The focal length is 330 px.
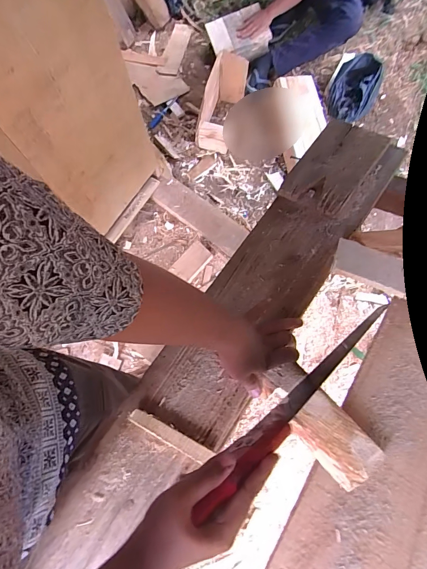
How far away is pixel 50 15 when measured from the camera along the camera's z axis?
0.711 metres

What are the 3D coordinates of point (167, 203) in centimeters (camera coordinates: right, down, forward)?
(-19.8, -34.8, 143.2)

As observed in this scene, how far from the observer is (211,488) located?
12.69 inches

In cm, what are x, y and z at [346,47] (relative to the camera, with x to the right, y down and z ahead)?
(75.7, -134.8, 189.6)

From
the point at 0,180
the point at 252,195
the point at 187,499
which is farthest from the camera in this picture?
the point at 252,195

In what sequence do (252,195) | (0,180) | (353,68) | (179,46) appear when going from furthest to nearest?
(179,46) > (353,68) > (252,195) > (0,180)

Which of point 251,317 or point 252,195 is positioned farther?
point 252,195

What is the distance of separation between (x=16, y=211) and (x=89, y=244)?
0.053 meters

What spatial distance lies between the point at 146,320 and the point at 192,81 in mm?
1917

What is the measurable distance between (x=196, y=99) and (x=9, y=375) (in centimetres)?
175.0

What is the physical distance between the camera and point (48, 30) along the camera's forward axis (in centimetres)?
73.1

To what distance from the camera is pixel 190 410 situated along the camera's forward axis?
1.659 ft

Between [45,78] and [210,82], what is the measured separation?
3.274 feet

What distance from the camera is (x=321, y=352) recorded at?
4.178 ft

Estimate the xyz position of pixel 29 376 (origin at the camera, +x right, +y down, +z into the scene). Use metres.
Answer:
(-0.252, 0.127, 0.457)

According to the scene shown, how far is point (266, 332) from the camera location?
510mm

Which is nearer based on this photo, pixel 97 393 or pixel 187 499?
pixel 187 499

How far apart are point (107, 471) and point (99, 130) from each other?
36.76 inches

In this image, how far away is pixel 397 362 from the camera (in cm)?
50.7

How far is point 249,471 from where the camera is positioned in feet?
1.112

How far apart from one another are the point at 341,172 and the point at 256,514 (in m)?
1.089

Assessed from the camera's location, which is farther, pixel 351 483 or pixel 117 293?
pixel 351 483

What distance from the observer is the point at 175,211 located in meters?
1.420
